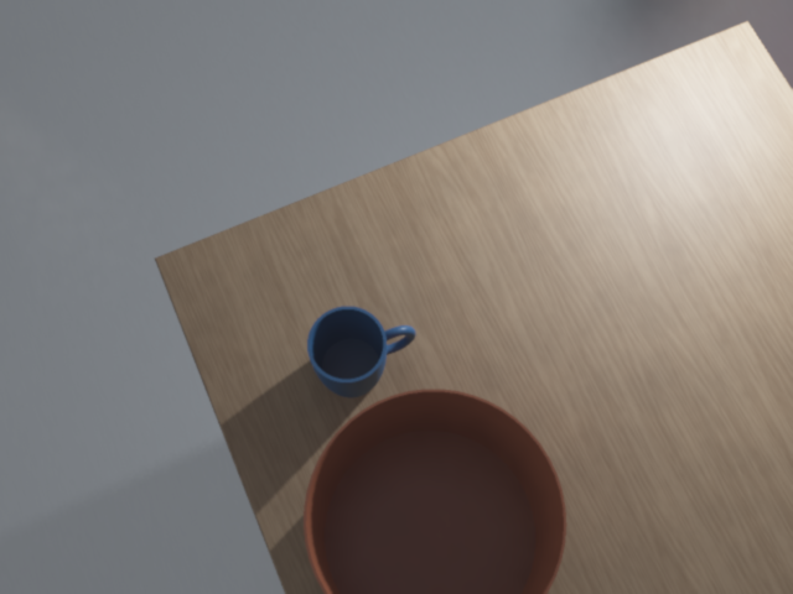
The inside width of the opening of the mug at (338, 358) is 0.07 meters.
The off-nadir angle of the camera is 19°.
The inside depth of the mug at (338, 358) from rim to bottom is 0.08 meters.
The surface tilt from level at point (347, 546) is 0°.
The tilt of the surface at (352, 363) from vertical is 90°.
